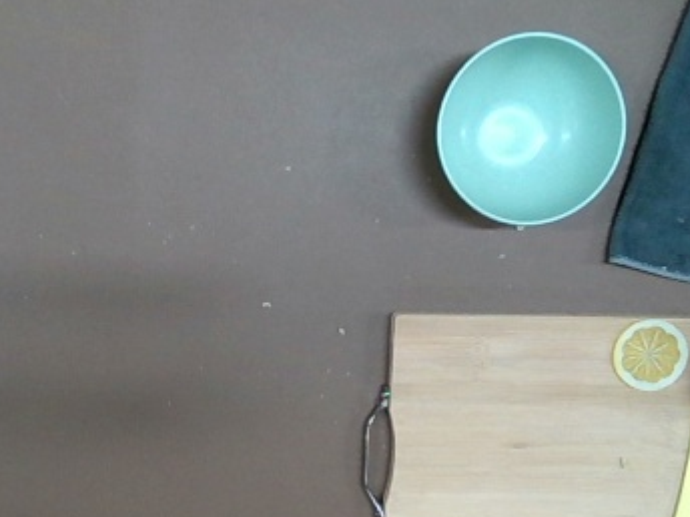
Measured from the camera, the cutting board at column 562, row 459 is 644 mm away.
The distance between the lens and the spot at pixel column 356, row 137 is 615 mm.
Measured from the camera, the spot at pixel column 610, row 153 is 587 mm away.
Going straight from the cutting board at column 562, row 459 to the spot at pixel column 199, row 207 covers 356 mm.
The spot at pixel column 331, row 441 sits 635 mm from the camera.
